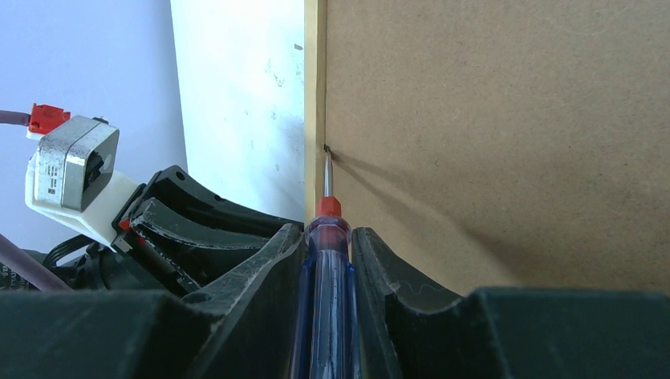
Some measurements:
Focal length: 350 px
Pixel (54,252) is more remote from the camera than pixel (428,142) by 6.7 centimeters.
